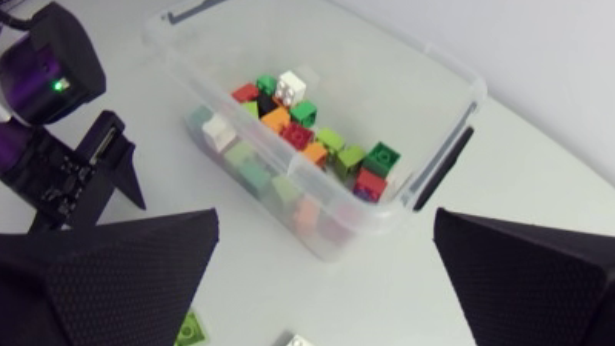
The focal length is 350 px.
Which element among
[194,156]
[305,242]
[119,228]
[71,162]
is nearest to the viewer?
[119,228]

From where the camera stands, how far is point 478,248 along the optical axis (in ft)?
0.25

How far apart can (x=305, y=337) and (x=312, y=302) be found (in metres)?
0.04

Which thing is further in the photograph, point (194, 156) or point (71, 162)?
point (194, 156)

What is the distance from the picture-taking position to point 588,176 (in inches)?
17.91

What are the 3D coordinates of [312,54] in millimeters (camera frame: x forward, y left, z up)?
(397, -6, 139)

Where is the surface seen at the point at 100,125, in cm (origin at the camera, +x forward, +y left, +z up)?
(27.0, 18.4, 3.6)

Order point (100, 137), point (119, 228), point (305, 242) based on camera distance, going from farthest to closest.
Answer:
1. point (305, 242)
2. point (100, 137)
3. point (119, 228)

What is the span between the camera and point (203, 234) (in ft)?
0.31

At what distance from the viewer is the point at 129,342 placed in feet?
0.20

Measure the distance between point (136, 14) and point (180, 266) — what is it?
0.67 metres

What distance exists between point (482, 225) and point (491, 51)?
53.6 centimetres

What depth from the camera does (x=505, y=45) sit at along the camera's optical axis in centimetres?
46.9

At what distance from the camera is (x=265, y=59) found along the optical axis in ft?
1.46

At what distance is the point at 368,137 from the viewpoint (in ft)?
1.38

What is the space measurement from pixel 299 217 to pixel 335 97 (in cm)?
16.9

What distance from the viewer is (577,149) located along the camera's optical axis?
0.48 metres

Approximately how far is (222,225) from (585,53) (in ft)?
1.82

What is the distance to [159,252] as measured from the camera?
72 mm

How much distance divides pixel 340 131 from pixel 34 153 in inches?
13.72

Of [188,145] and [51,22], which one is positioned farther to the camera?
[188,145]

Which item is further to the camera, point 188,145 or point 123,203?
point 188,145

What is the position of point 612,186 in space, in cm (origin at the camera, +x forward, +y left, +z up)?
(44.7, -53.7, -4.7)
